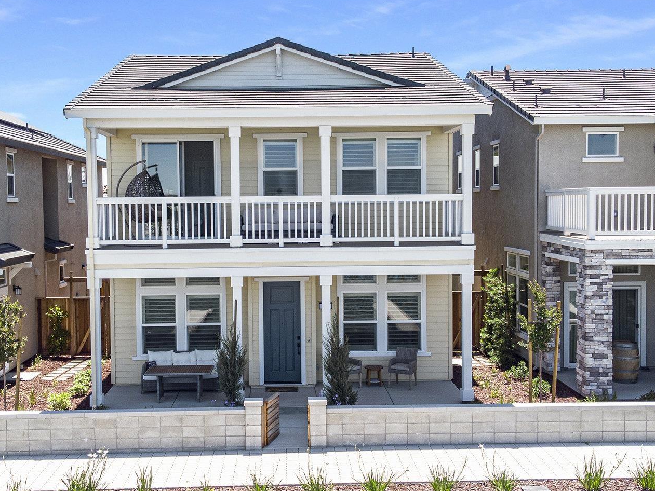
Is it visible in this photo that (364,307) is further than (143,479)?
Yes

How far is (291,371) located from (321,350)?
0.81 m

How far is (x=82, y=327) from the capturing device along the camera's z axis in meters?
16.4

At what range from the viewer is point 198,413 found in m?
9.60

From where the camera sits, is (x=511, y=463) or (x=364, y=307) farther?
(x=364, y=307)

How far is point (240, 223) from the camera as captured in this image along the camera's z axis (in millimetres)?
12345

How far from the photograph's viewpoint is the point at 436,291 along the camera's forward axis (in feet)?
46.1

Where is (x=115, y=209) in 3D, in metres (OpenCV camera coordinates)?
(-4.13, -0.69, 12.21)

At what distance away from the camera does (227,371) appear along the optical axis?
38.2 feet

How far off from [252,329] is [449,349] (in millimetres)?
4305

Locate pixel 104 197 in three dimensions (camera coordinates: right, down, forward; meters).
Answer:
(-4.29, -0.92, 12.00)

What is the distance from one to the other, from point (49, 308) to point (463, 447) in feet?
37.2

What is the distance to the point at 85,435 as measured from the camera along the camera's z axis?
9.37m

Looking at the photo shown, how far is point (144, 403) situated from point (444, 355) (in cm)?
642

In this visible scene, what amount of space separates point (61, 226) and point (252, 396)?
965cm

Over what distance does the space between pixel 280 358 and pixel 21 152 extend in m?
8.68

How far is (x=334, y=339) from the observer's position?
38.0 feet

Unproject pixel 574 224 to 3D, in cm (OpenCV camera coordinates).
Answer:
(494, -43, 1310)

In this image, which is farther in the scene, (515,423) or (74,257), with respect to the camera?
(74,257)

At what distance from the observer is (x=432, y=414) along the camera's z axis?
9723mm

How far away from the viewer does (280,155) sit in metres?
13.8

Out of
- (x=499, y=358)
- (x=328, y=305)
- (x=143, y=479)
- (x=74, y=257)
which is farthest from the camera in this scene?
(x=74, y=257)

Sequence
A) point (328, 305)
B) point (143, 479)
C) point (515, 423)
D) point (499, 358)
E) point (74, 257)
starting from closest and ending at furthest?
point (143, 479), point (515, 423), point (328, 305), point (499, 358), point (74, 257)
